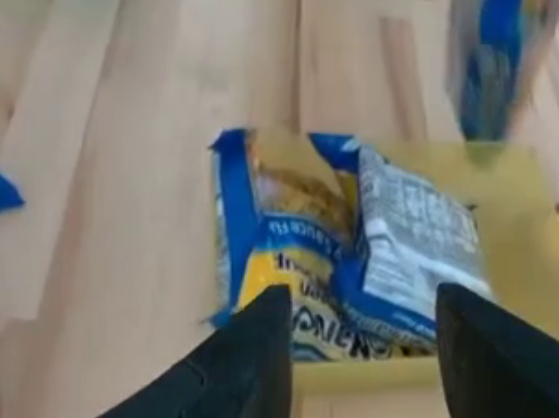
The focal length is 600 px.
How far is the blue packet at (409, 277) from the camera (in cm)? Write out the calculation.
Real span: about 9.5 cm
Endpoints: (393, 165), (420, 348)
Apparent span = sqrt((420 - 393)^2 + (348 - 165)^2) = 185 px
Distance = focal length * real span / apparent span = 600 * 9.5 / 185 = 30.8 cm
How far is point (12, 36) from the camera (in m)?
0.42
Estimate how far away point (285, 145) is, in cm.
30.1
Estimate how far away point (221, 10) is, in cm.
46.9
